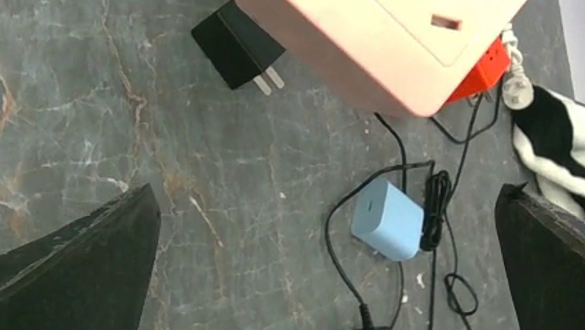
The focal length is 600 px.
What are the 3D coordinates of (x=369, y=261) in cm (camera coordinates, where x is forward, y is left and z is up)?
(41.2, -5.4, -6.6)

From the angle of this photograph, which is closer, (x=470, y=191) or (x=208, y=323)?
(x=208, y=323)

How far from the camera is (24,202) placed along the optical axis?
27.0 centimetres

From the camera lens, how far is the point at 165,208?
316 mm

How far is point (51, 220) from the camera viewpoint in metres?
0.28

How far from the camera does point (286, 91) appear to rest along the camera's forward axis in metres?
0.40

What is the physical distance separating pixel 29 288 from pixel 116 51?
245 mm

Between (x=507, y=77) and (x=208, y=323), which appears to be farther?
(x=507, y=77)

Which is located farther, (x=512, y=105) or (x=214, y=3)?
(x=512, y=105)

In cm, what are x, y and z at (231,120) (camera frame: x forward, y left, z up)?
(36.0, 3.5, 2.7)

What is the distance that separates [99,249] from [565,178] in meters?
0.56

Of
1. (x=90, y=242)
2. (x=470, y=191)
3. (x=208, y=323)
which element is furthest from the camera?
(x=470, y=191)

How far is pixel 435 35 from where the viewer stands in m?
0.14

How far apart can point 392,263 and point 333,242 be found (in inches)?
2.39

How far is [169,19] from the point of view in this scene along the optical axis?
0.34 meters

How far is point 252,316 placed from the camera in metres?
0.34

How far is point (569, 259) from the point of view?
102 millimetres

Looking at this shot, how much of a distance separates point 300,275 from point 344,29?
250 mm

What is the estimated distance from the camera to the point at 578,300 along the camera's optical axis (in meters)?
0.10

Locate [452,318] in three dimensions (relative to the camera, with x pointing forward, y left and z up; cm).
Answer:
(45.9, -12.4, -11.8)

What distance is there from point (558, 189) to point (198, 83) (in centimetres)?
40.7

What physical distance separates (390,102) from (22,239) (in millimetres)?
190

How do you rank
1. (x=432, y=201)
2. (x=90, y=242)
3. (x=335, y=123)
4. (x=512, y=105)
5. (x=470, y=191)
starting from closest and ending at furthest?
1. (x=90, y=242)
2. (x=335, y=123)
3. (x=432, y=201)
4. (x=470, y=191)
5. (x=512, y=105)
